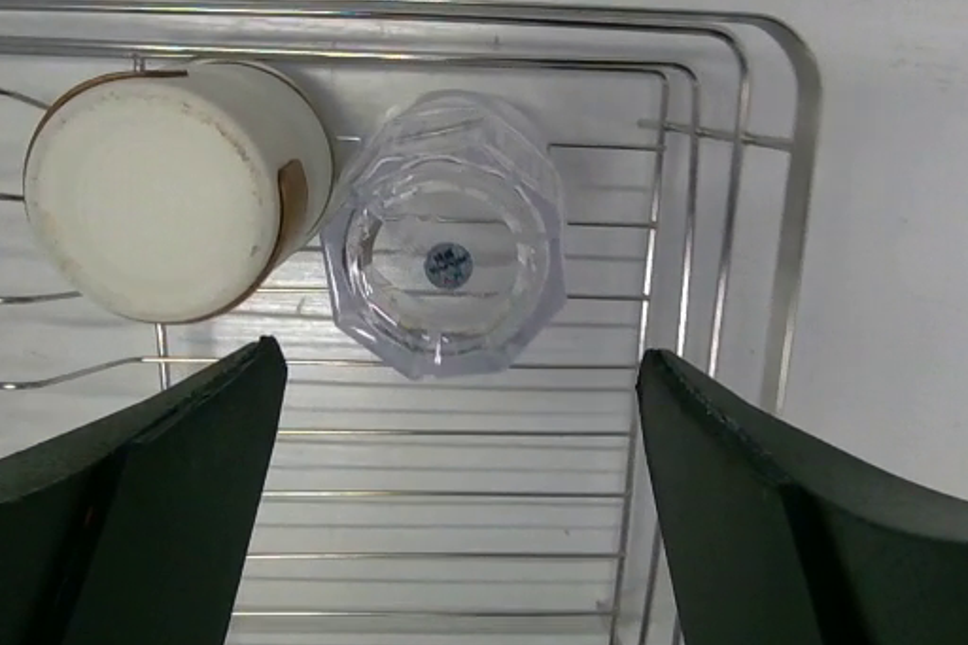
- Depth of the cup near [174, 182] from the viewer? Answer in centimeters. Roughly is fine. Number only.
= 19
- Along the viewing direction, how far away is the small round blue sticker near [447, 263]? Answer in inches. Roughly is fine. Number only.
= 8
